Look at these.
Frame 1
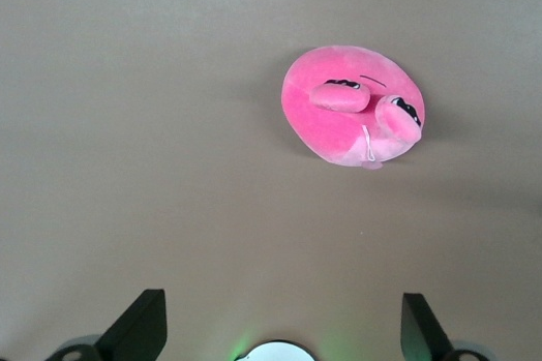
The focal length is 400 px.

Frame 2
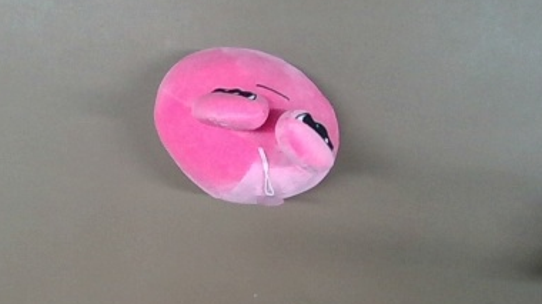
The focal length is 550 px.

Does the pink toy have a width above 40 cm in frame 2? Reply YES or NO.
NO
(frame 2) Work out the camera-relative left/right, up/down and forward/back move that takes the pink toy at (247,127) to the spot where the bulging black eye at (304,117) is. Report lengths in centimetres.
right by 4.9 cm, up by 0.9 cm, forward by 1.2 cm
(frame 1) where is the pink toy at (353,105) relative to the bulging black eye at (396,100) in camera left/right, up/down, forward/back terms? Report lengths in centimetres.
left by 4.8 cm, down by 0.8 cm, back by 1.8 cm
